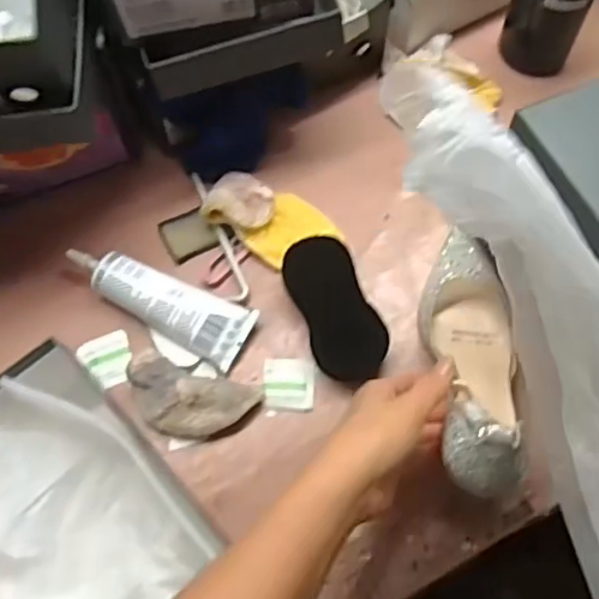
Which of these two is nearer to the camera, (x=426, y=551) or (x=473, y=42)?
(x=426, y=551)

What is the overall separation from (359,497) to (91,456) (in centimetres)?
22.8

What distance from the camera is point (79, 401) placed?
1.698ft

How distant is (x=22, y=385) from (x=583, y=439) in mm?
385

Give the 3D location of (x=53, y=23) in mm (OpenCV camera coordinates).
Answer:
(-163, -184, 456)

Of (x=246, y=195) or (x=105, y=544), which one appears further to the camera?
(x=246, y=195)

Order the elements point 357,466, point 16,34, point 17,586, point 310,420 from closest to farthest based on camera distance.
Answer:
point 357,466 < point 16,34 < point 17,586 < point 310,420

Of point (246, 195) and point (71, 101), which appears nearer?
point (71, 101)

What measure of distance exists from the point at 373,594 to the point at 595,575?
22.1 centimetres

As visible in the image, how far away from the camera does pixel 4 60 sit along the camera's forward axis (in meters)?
0.459

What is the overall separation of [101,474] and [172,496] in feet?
0.275

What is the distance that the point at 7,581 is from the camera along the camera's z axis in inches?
19.60

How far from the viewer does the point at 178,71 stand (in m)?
0.551

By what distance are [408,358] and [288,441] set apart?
125mm

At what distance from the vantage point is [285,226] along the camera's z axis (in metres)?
0.626

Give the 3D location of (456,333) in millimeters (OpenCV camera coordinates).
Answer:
(137, 29, 574)

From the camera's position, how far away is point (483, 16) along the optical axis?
697mm

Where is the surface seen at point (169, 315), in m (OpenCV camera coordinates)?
(-0.108, 0.013, 0.576)

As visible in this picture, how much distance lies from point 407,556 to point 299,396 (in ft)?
0.501

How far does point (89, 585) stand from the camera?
500 mm

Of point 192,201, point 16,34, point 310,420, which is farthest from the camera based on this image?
point 192,201

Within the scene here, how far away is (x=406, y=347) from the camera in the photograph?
588 millimetres

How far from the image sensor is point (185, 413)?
554mm
